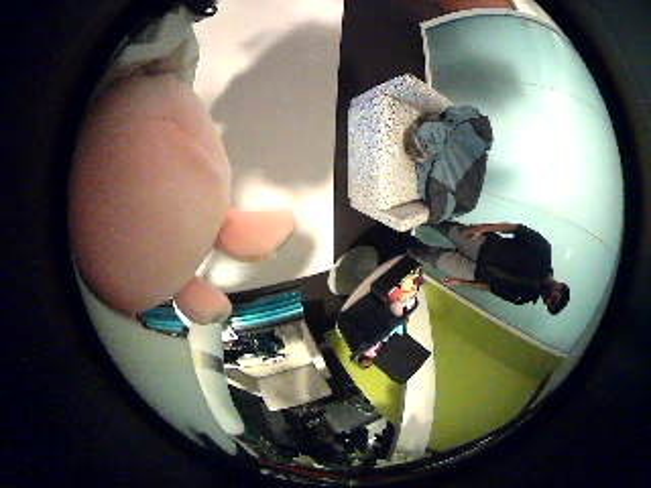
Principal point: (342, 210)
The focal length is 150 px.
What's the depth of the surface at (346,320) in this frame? 31.9 inches
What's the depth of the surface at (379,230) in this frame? 61.0 inches
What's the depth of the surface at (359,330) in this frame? 28.1 inches
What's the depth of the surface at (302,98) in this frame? 9.0 inches
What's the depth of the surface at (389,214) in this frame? 32.8 inches
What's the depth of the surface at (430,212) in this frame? 34.1 inches
